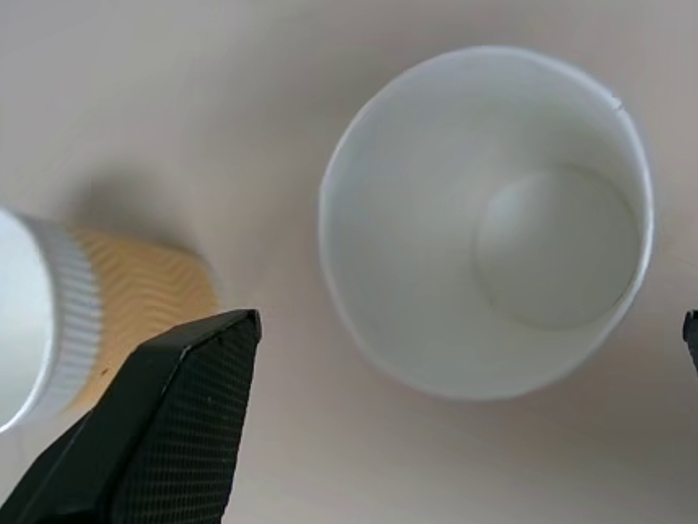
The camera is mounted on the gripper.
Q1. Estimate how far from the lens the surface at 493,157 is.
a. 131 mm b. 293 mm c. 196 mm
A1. c

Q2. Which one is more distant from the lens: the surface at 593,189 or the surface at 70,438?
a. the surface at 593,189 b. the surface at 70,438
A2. a

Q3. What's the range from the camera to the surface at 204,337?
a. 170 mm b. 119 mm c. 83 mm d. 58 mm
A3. c

